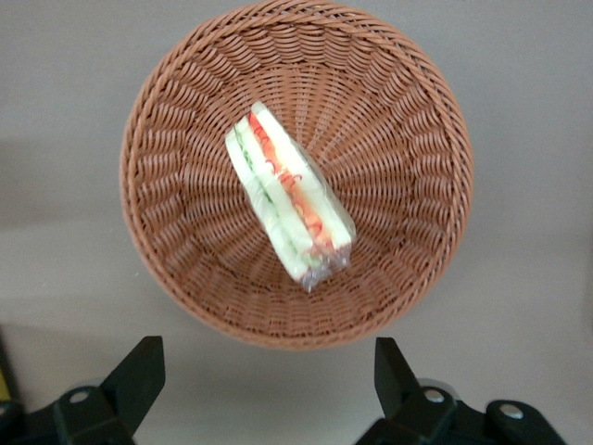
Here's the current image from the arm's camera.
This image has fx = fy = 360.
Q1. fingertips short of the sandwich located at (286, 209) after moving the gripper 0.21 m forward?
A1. No

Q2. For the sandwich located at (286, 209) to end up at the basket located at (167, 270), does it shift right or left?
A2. Left

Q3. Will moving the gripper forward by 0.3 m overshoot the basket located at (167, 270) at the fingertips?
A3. Yes

